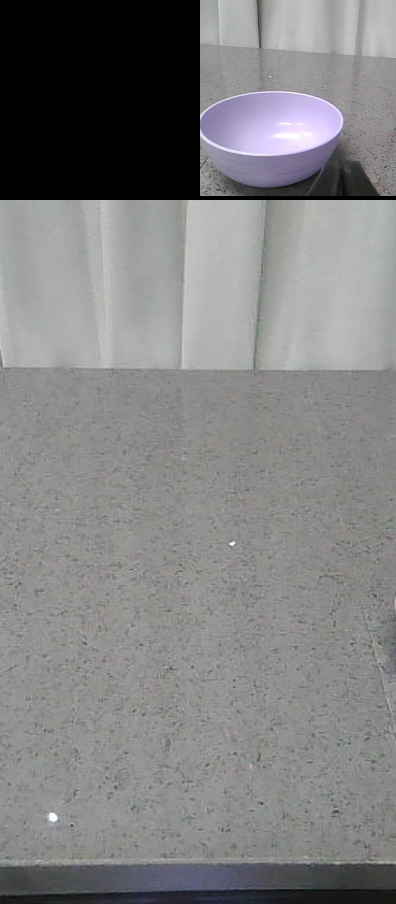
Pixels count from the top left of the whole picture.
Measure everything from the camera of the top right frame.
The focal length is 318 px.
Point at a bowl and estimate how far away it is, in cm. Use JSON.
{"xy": [271, 137], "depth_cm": 34.5}
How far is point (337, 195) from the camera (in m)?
0.092
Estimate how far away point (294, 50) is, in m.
0.774
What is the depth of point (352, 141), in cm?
38.2
